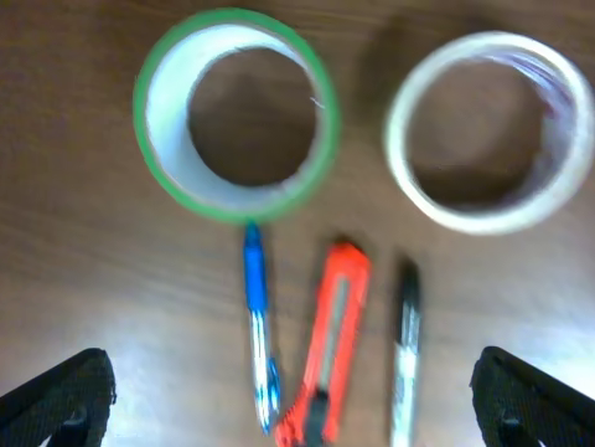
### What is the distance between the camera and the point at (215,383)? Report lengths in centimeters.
26.9

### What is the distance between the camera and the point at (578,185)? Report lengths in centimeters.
21.4

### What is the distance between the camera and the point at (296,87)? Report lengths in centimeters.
21.9

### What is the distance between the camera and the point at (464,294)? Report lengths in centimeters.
23.6

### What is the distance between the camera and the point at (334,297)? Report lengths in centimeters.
23.6

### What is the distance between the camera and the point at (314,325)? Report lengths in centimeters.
25.1

